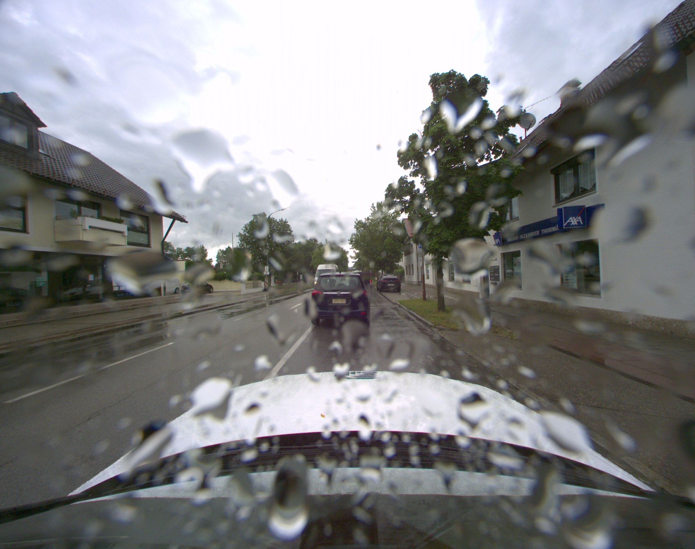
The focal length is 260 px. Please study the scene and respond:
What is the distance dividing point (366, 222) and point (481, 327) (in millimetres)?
29979

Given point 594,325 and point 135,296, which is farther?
point 135,296

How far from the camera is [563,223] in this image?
7.30 metres

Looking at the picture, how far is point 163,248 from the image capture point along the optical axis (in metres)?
19.1

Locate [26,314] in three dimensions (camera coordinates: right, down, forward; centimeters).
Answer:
(-1315, 164, 1048)

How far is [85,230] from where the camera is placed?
12629mm

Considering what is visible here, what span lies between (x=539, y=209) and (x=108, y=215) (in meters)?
21.7

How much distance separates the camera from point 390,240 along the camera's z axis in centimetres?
3313

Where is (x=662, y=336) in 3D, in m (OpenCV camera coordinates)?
(6.53, 1.33, 5.47)

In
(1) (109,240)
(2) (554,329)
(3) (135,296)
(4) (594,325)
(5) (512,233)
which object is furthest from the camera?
(3) (135,296)

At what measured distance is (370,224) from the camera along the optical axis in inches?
1404

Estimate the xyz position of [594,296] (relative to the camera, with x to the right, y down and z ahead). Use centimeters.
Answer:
(685, 67, 734)

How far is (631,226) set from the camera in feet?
20.5

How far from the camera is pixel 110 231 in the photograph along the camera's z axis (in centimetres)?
1449

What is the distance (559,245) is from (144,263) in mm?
23173

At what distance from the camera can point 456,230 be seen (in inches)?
330

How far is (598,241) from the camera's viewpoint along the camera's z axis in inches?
277

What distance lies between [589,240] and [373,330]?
22.2 ft

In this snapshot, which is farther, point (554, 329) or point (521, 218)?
point (521, 218)

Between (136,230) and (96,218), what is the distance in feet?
13.4

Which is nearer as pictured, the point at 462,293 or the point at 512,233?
the point at 512,233

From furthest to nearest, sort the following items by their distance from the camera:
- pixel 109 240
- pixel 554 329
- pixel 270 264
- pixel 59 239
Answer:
pixel 270 264, pixel 109 240, pixel 59 239, pixel 554 329

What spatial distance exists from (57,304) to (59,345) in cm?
827
